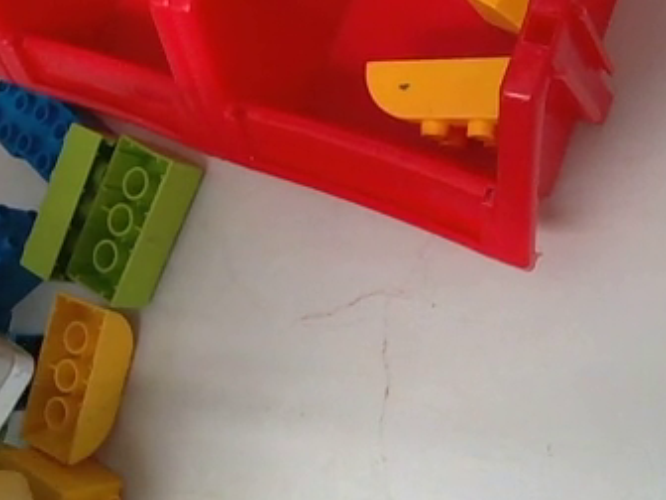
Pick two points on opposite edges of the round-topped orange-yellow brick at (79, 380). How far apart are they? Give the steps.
Actual size ≈ 6.5 cm
Edge pixels: (57, 460), (101, 305)
Size in the image = √((101 − 57)² + (460 − 305)²) = 161 px
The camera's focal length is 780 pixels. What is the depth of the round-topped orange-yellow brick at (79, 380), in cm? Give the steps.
Depth = focal length × actual size / size in the image = 780 × 6.5 / 161 = 31.5 cm
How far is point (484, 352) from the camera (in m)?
0.262
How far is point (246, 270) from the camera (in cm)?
30.9
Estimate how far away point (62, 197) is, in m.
0.316
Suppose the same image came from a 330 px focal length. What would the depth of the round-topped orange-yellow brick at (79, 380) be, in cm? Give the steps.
Depth = focal length × actual size / size in the image = 330 × 6.5 / 161 = 13.3 cm
